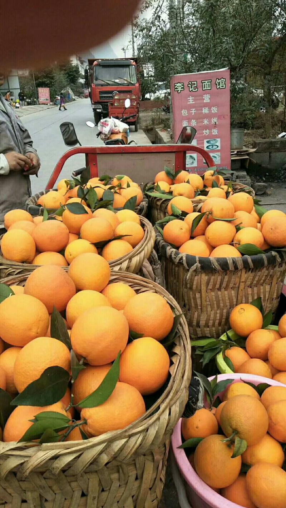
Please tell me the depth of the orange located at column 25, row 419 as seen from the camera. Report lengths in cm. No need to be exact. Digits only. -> 57
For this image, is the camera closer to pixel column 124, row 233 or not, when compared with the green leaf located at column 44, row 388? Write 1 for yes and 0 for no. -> 0
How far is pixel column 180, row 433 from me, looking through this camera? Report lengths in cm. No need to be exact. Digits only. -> 70
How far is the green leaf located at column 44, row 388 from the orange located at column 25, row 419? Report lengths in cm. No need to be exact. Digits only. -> 4
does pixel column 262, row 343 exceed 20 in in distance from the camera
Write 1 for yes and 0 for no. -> 1
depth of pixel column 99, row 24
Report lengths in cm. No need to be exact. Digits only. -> 48
